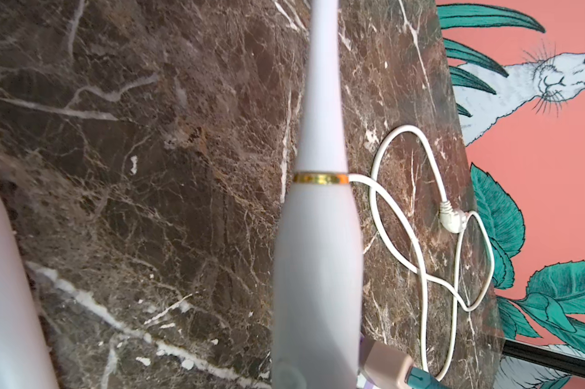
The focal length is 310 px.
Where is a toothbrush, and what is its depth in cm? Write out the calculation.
Position in the image: (317, 253)
Opposite edges: (276, 237), (361, 240)
Apparent span = √((361 − 276)² + (240 − 237)²) = 85 px
Real span ≈ 2.0 cm
Distance from the camera = focal length × real span ÷ apparent span = 310 × 2.0 ÷ 85 = 7.3 cm
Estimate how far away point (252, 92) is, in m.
0.222
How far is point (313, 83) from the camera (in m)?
0.075
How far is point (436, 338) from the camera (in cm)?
48.5
